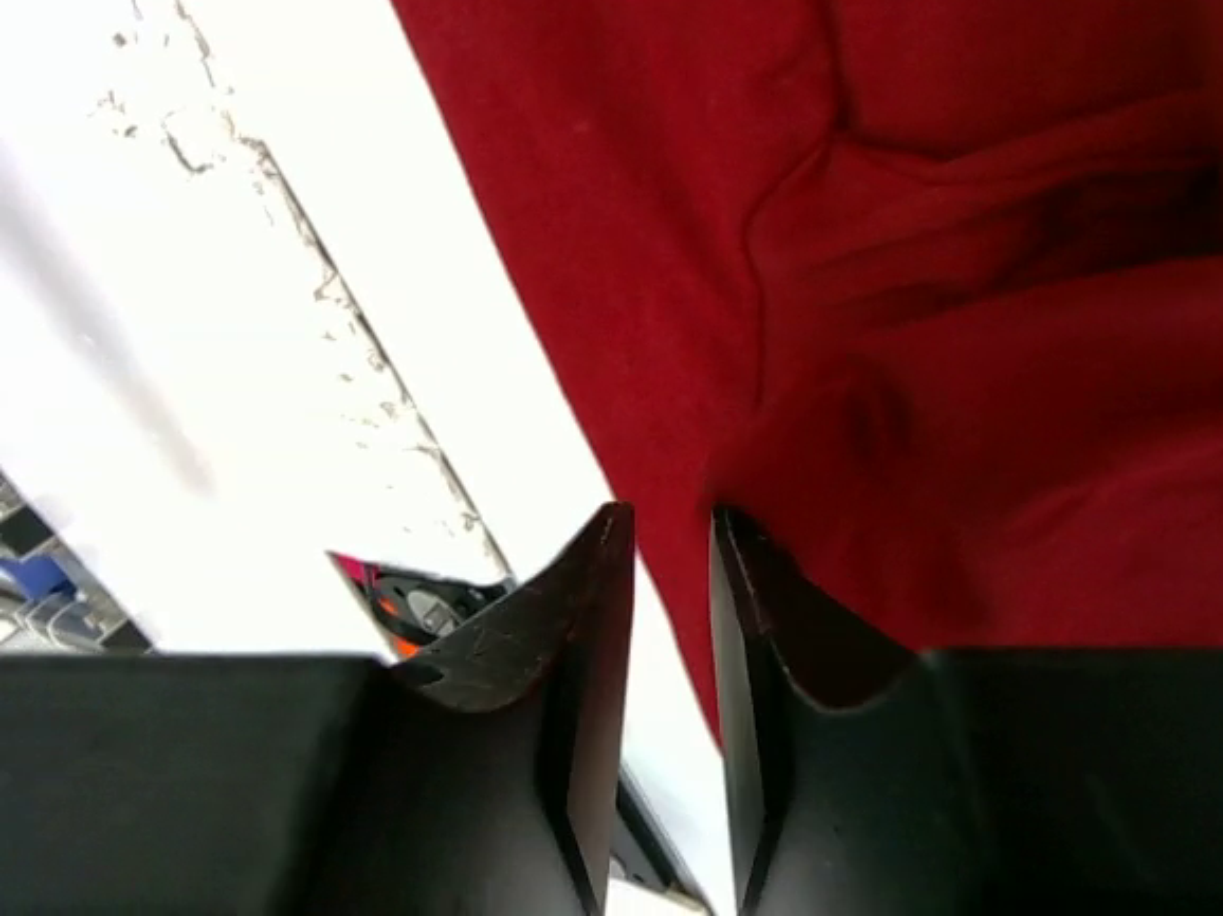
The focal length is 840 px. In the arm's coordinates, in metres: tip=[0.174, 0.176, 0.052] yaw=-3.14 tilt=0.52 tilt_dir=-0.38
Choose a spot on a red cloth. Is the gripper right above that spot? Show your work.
Red cloth: at (942, 208)
Where the gripper would land: (721, 452)
Offset right in the image ≈ 0.029 m
Offset up in the image ≈ 0.049 m
Image right, in the arm's axes = (cos(yaw), sin(yaw)) = (cos(-3.14), sin(-3.14)) = (-1.000, -0.002)
Image up, in the arm's axes = (-sin(yaw), cos(yaw)) = (0.002, -1.000)
Move = offset right × image right + offset up × image up = 0.029 × (-1.000, -0.002) + 0.049 × (0.002, -1.000) = (-0.029, -0.049) m
Goal = tip + move = (0.174, 0.176) + (-0.029, -0.049) = (0.145, 0.127) m
Distance to move = √((-0.029)² + (-0.049)²) = 0.057 m
Lined up (within 0.02 m)? 0.057 ≥ 0.02, so no
